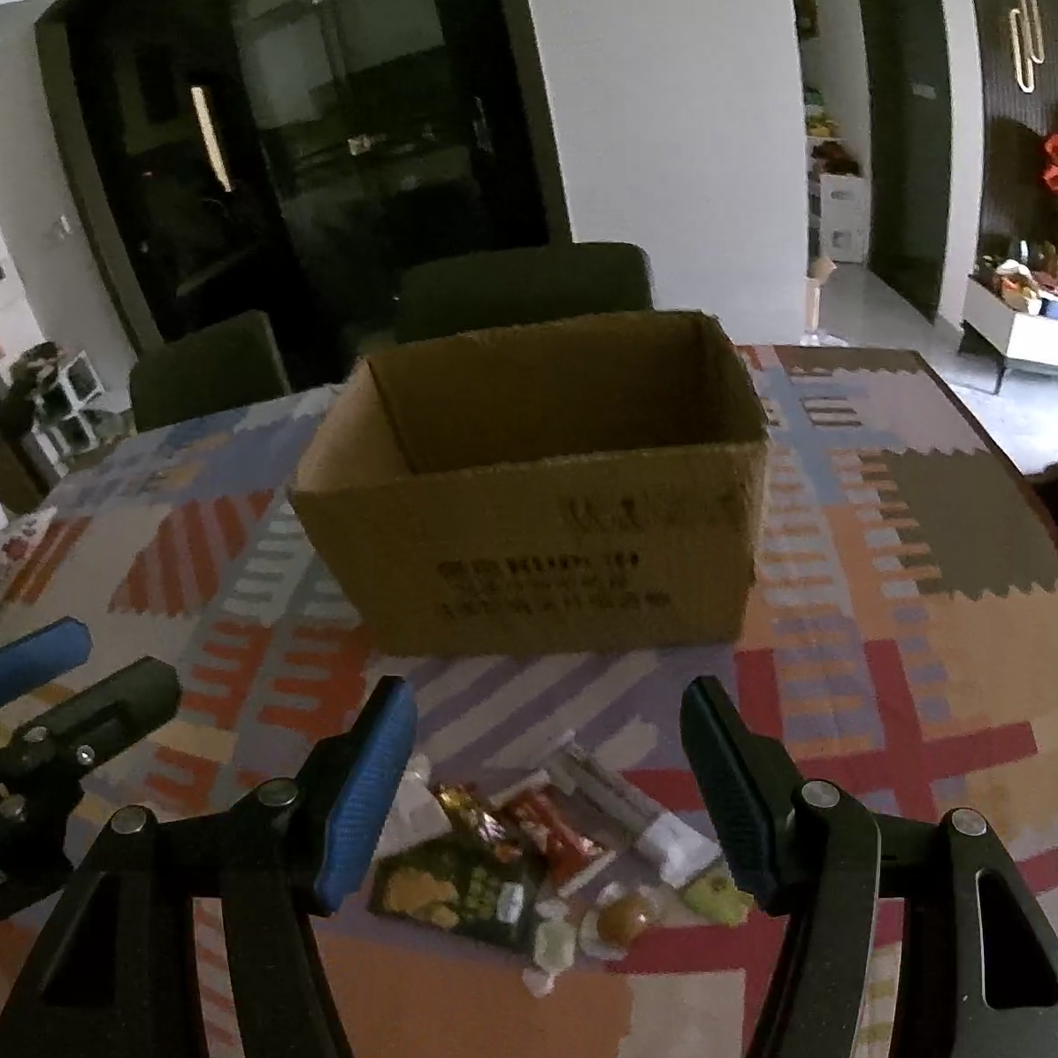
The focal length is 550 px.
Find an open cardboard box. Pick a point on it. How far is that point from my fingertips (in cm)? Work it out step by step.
Where the fingertips would meet: pixel (553, 689), depth: about 12.9 cm
Open cardboard box: pixel (551, 541), depth: about 25.9 cm
Forward = object depth - fingertip depth = 25.9 - 12.9 = 13.0 cm
Right of the fingertips: about 0.0 cm
Down from the fingertips: about -3.5 cm
Straight-line distance = sqrt(forward^2 + right^2 + down^2) = sqrt(13.0^2 + 0.0^2 + (-3.5)^2) = 13.5 cm
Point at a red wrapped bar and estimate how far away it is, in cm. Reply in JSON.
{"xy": [555, 833], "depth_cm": 24.0}
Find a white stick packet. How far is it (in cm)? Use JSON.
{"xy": [629, 793], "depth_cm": 25.3}
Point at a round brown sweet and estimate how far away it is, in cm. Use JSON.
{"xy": [625, 918], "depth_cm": 20.8}
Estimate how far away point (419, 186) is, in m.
1.208
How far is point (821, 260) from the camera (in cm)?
162.2
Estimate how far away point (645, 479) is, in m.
0.228
